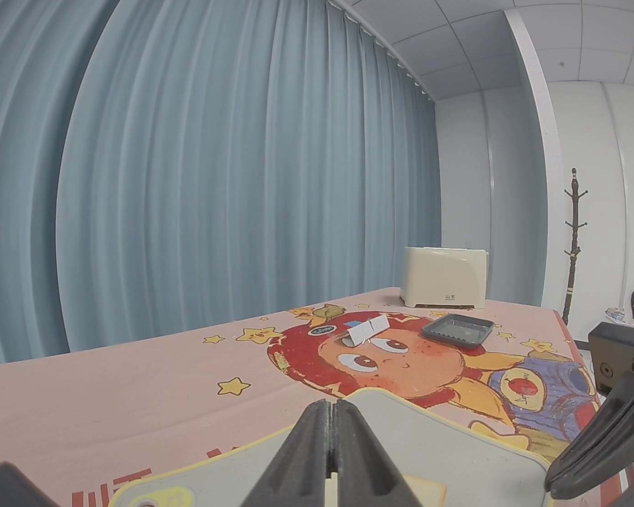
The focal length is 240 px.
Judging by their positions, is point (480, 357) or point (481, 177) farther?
point (481, 177)

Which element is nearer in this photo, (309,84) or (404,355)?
(404,355)

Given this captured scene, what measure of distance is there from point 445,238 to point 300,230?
7.389ft

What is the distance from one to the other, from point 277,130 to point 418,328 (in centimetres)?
114.9

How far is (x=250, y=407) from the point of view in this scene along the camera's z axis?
0.20 meters

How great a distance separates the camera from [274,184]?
3.796ft

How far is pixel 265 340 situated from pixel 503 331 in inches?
18.21

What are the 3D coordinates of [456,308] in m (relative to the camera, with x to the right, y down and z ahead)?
(0.375, 0.140, 0.561)

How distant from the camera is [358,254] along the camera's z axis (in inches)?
63.65

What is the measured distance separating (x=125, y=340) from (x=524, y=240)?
3.33 m

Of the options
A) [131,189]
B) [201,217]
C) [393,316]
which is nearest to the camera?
[393,316]

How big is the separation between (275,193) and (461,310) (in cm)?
97.2

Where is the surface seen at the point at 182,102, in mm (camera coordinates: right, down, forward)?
(-542, -629, 814)

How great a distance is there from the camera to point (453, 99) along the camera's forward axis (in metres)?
2.57

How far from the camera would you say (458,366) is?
0.26 metres

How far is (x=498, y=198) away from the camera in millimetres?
2289

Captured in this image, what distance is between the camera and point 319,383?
0.24 m

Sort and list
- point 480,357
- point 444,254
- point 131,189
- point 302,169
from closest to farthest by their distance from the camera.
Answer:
point 480,357 → point 444,254 → point 131,189 → point 302,169

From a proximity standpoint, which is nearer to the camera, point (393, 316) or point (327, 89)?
point (393, 316)

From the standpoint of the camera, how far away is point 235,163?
1004mm

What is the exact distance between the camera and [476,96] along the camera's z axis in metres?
2.37

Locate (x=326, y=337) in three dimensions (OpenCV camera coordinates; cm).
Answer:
(1.6, 14.4, 39.2)

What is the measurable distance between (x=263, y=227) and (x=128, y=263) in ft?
1.94
